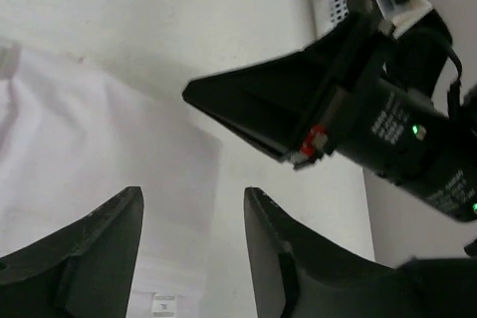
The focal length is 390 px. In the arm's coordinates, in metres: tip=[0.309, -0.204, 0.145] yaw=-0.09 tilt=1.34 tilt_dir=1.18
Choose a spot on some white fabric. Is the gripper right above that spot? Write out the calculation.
White fabric: at (64, 137)
Going straight down, the gripper lands at: (24, 224)
Error right in the image ≈ 0.018 m
Error up in the image ≈ 0.059 m
Image right, in the arm's axes = (cos(yaw), sin(yaw)) = (cos(-0.09), sin(-0.09)) = (0.996, -0.090)
Image up, in the arm's axes = (-sin(yaw), cos(yaw)) = (0.090, 0.996)
Move = error right × image right + error up × image up = 0.018 × (0.996, -0.090) + 0.059 × (0.090, 0.996) = (0.023, 0.057) m
New position = tip + move = (0.309, -0.204) + (0.023, 0.057) = (0.332, -0.147) m
Length of the move = √(0.023² + 0.057²) = 0.061 m
Lined up (within 0.02 m)? 0.061 ≥ 0.02, so no
